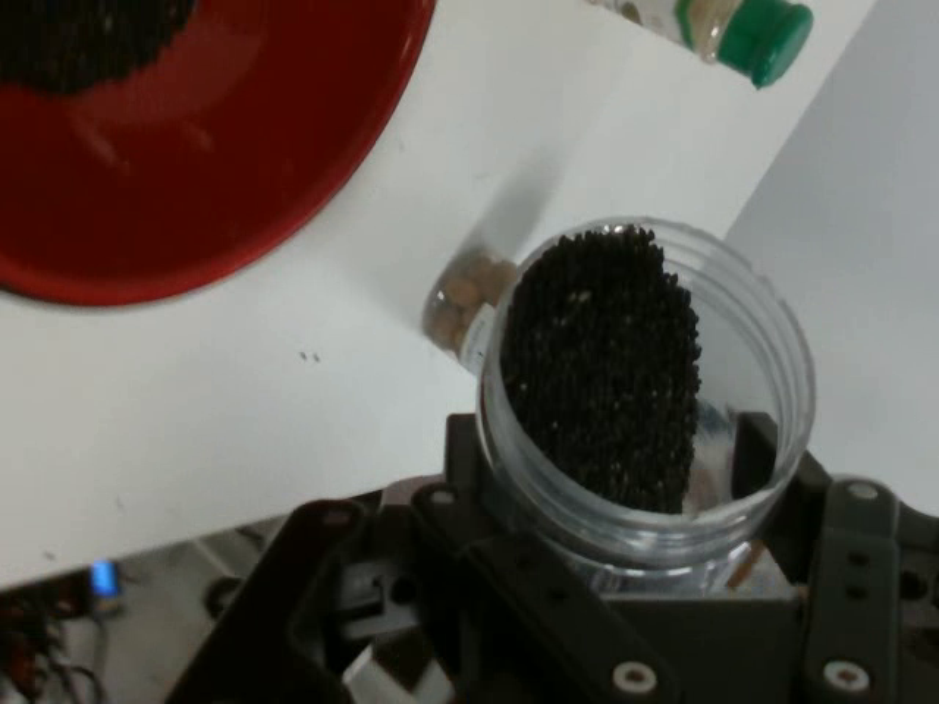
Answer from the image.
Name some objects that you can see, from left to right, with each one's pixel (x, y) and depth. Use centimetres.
red plate: [179, 175], 25.2 cm
small glass spice jar: [459, 310], 46.1 cm

